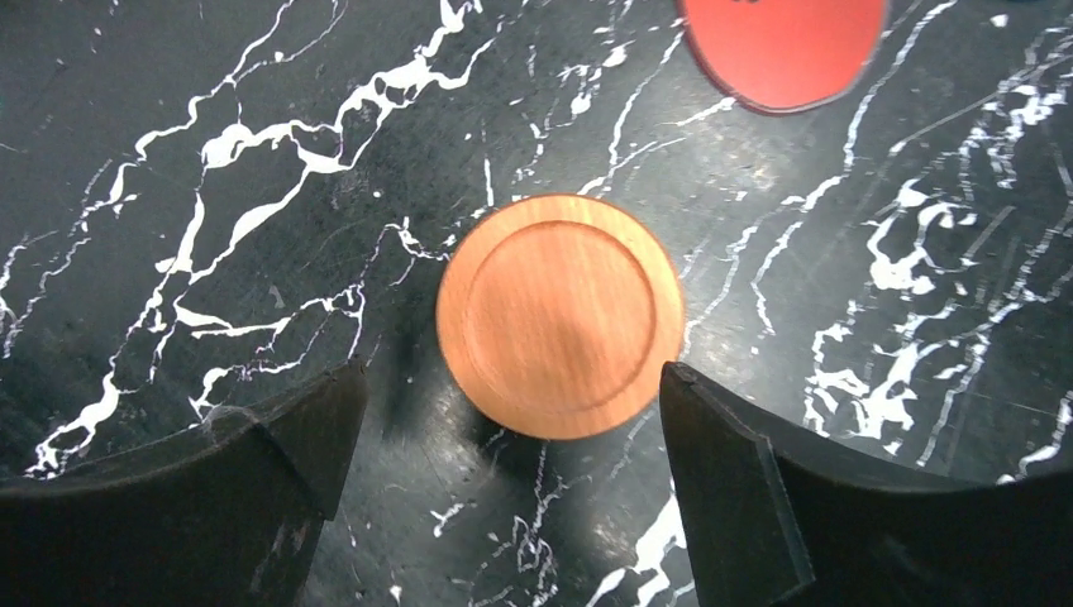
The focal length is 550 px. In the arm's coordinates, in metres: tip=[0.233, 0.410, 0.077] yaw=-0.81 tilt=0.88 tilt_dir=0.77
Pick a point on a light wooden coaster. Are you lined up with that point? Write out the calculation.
Light wooden coaster: pixel (561, 310)
Where the gripper would land, going straight down: (515, 358)
Error right in the image ≈ 0.017 m
Error up in the image ≈ 0.017 m
Image right, in the arm's axes = (cos(yaw), sin(yaw)) = (cos(-0.81), sin(-0.81)) = (0.689, -0.724)
Image up, in the arm's axes = (-sin(yaw), cos(yaw)) = (0.724, 0.689)
Move = error right · image right + error up · image up = 0.017 · (0.689, -0.724) + 0.017 · (0.724, 0.689) = (0.024, -0.001) m
Goal = tip + move = (0.233, 0.410) + (0.024, -0.001) = (0.257, 0.409) m
Length of the move = √(0.024² + (-0.001)²) = 0.024 m
Lined up (within 0.02 m)? 0.024 ≥ 0.02, so no
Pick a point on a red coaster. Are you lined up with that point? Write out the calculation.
Red coaster: pixel (783, 51)
Where the gripper would land, going straight down: (515, 358)
Error right in the image ≈ 0.100 m
Error up in the image ≈ 0.113 m
Image right, in the arm's axes = (cos(yaw), sin(yaw)) = (cos(-0.81), sin(-0.81)) = (0.689, -0.724)
Image up, in the arm's axes = (-sin(yaw), cos(yaw)) = (0.724, 0.689)
Move = error right · image right + error up · image up = 0.100 · (0.689, -0.724) + 0.113 · (0.724, 0.689) = (0.151, 0.005) m
Goal = tip + move = (0.233, 0.410) + (0.151, 0.005) = (0.384, 0.415) m
Length of the move = √(0.151² + 0.005²) = 0.151 m
Lined up (within 0.02 m)? 0.151 ≥ 0.02, so no
